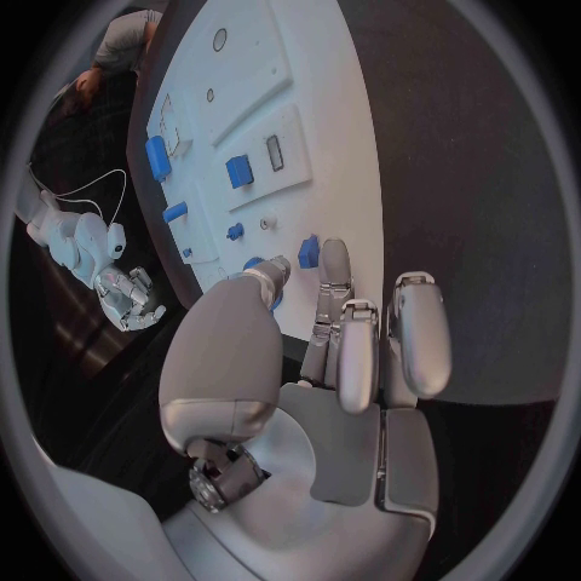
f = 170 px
Measured from the camera, the white task board at (x=345, y=145) is 3.9 inches away.
Measured from the camera, point (x=256, y=224) is 7.0 inches away.
Measured from the camera, point (x=299, y=282) is 7.3 inches away.
Measured from the camera, point (x=321, y=156) is 4.4 inches away.
Measured from the camera, point (x=379, y=299) is 5.7 inches away.
